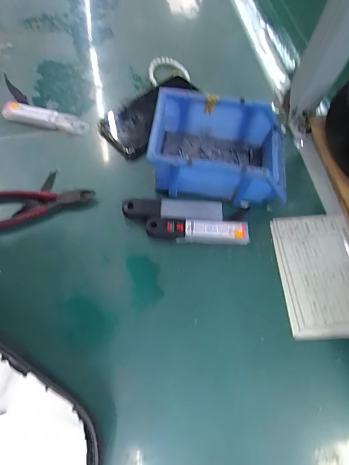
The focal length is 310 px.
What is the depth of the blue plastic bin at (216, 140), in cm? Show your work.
Opposite edges: (146, 152), (284, 151)
Actual size ≈ 18.1 cm
Size in pixels = √((284 - 146)² + (152 - 151)²) = 138 px
Distance = focal length × actual size / size in pixels = 310 × 18.1 / 138 = 40.7 cm
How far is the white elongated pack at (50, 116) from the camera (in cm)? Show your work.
Opposite edges: (2, 109), (88, 128)
Actual size ≈ 13.2 cm
Size in pixels = √((88 - 2)² + (128 - 109)²) = 88 px
Distance = focal length × actual size / size in pixels = 310 × 13.2 / 88 = 46.5 cm
